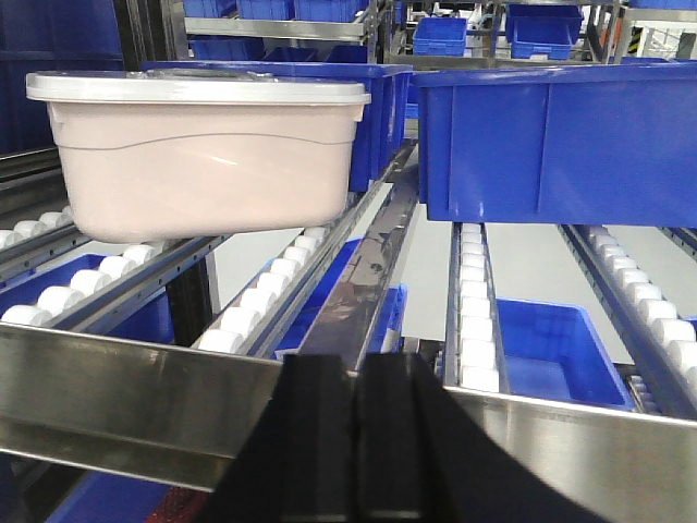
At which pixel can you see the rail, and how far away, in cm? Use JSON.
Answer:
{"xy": [132, 393], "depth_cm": 31.4}

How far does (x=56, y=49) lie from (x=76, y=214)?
503 millimetres

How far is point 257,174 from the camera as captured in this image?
1.712 feet

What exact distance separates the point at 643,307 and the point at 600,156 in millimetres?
210

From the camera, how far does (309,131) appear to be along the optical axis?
53.4 centimetres

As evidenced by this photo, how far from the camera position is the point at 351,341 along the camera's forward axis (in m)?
0.319

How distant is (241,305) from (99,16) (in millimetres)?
757

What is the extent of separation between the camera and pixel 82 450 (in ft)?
1.102

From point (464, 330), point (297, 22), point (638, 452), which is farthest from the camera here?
point (297, 22)

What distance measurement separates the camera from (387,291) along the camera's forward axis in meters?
0.401

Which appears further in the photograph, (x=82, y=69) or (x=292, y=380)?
(x=82, y=69)

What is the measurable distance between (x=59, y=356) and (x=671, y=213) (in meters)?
0.606

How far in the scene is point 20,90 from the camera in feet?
2.630

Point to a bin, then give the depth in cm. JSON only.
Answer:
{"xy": [208, 153], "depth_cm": 49.1}

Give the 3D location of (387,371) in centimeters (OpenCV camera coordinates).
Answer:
(0.8, 2.6, 10.8)

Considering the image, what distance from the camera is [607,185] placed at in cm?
60.6

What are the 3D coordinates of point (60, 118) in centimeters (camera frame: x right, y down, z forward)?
(-23.5, -10.1, 44.6)

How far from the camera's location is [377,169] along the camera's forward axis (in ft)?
2.559

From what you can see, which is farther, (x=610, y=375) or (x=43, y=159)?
(x=610, y=375)
